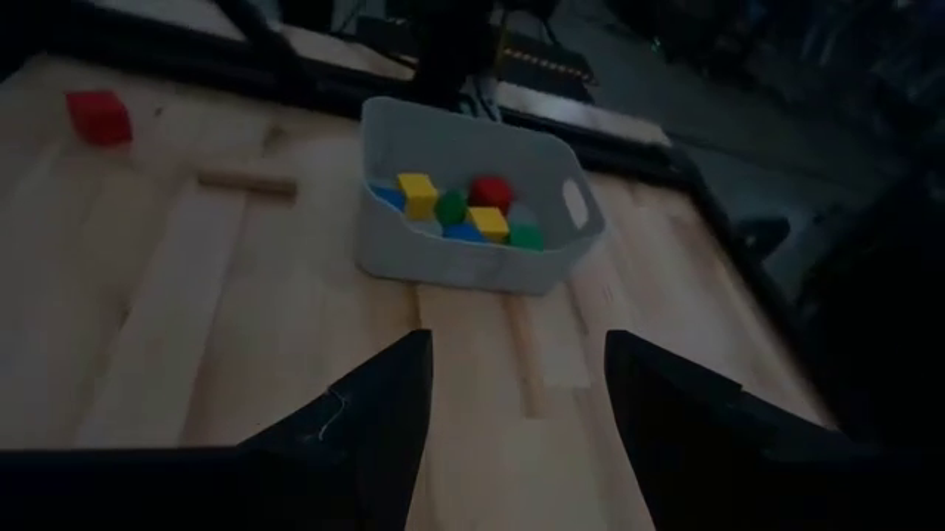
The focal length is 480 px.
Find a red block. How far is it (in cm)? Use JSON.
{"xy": [96, 108], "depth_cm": 35.6}
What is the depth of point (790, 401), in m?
0.434
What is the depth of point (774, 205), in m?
2.830
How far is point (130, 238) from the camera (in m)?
0.322
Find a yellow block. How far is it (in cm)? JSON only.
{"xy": [418, 189], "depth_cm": 40.5}
